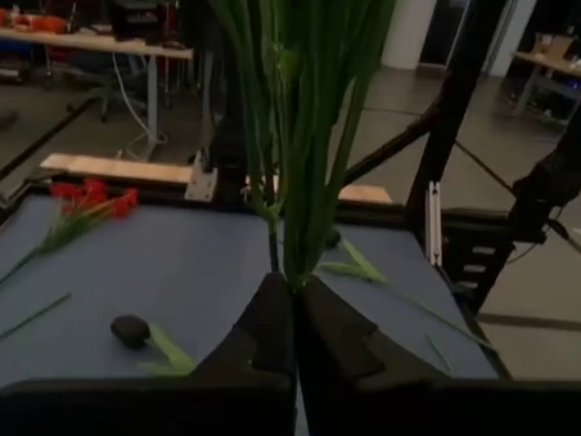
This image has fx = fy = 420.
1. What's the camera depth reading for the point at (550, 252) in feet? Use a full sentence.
The range from the camera to the point at (550, 252) is 8.8 feet.
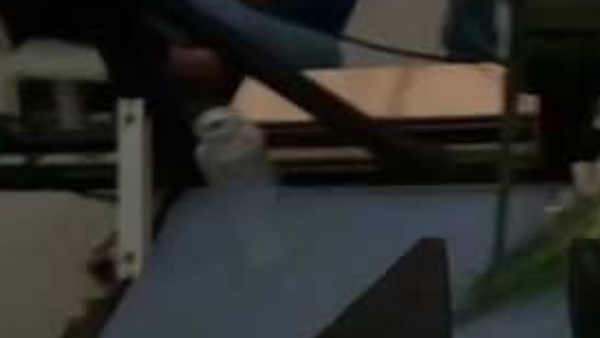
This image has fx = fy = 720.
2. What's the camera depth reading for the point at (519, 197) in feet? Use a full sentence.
The range from the camera to the point at (519, 197) is 1.9 feet.
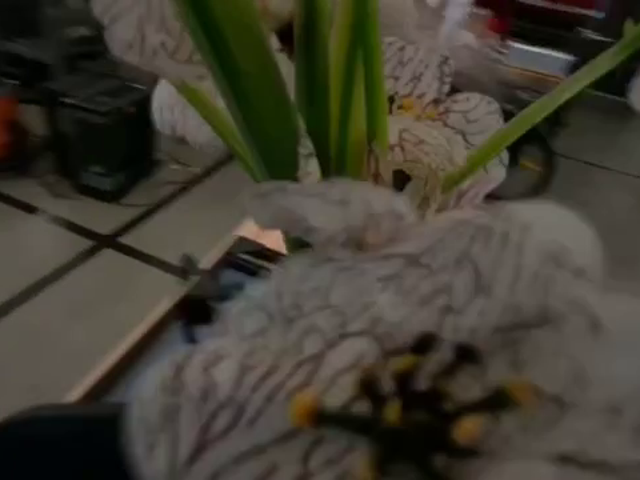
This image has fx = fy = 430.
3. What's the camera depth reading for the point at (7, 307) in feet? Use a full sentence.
The range from the camera to the point at (7, 307) is 5.5 feet.
